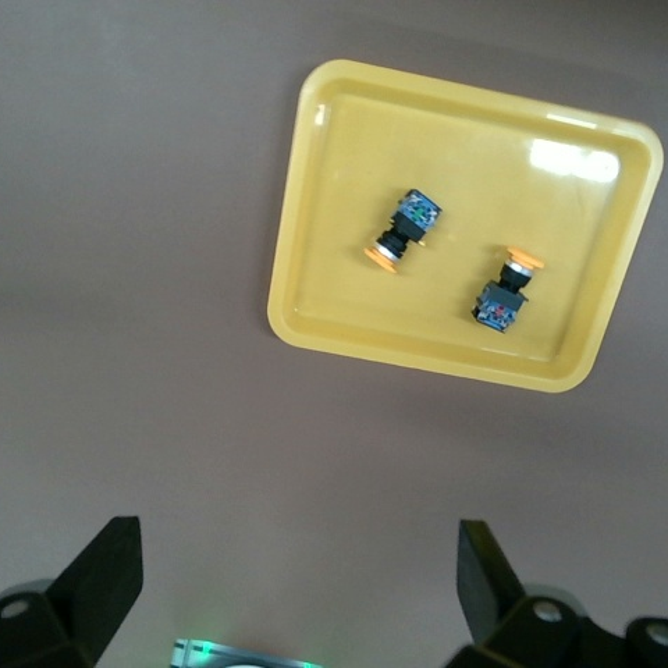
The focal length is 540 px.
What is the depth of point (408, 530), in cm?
64.1
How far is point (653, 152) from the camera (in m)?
0.484
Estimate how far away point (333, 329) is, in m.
0.555
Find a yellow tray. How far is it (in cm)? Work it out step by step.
Pixel: (309, 209)
Edges: (284, 195), (627, 268)
Span in pixels = √((627 - 284)² + (268 - 195)²) = 351 px
True span ≈ 33.3 cm
Depth = focal length · true span / span in pixels = 540 · 33.3 / 351 = 51.2 cm
